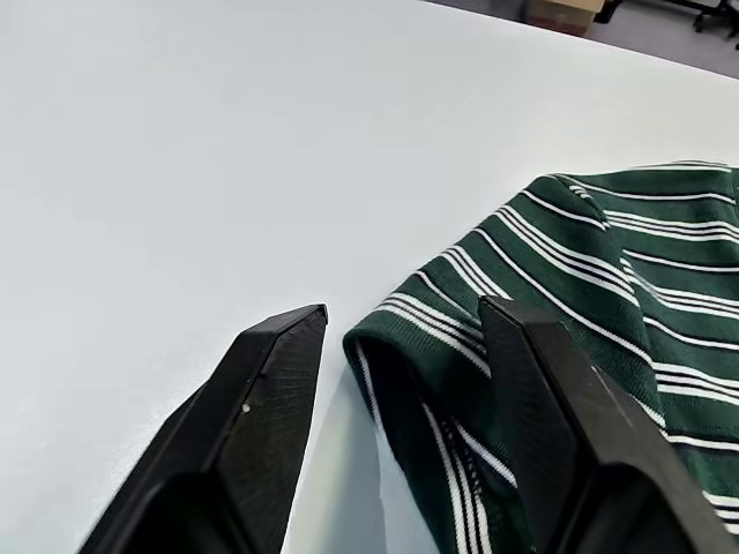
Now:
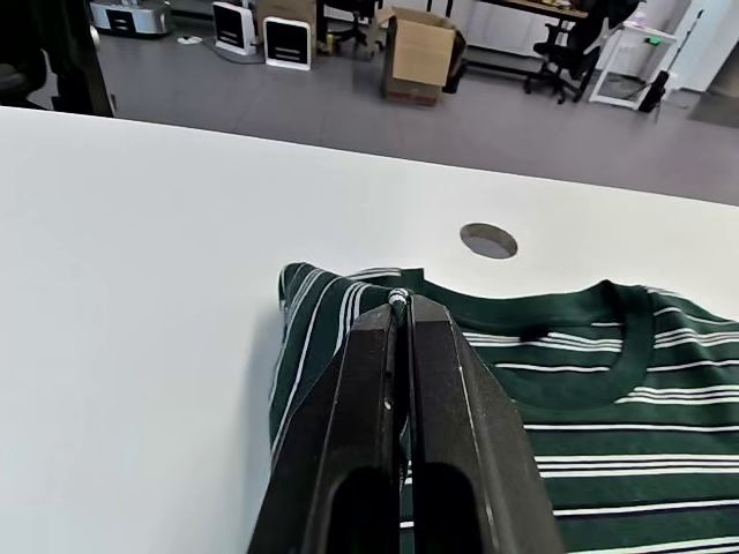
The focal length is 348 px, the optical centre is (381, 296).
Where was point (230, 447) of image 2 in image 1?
hidden
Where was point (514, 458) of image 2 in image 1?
on the gripper
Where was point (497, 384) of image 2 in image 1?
on the gripper
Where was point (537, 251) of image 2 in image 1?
out of view
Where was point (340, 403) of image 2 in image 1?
on the gripper
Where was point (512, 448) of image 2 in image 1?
on the gripper
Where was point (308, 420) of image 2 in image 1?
on the gripper
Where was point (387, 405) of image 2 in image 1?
on the gripper
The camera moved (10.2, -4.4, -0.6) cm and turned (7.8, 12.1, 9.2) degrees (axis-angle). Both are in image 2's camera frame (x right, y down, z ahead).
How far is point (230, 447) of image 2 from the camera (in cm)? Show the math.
Match in image 1: hidden, so can't triangulate
Estimated depth ~ 17.5 cm
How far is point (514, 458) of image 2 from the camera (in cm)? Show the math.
Match in image 1: it moves with the camera, so can't triangulate
Estimated depth ~ 5.4 cm
